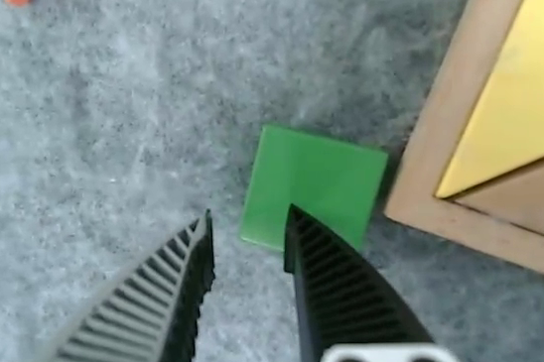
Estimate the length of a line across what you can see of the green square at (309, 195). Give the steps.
Real span ≈ 3.5 cm
Edges: (250, 181), (370, 210)
Span in pixels = √((370 - 250)² + (210 - 181)²) = 123 px
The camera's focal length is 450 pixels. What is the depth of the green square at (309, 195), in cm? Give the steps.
Depth = focal length · real span / span in pixels = 450 · 3.5 / 123 = 12.8 cm
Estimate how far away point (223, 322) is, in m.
0.147
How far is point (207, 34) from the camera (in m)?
0.132
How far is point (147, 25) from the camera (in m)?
0.134
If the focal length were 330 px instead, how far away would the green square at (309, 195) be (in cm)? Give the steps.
Depth = focal length · real span / span in pixels = 330 · 3.5 / 123 = 9.4 cm
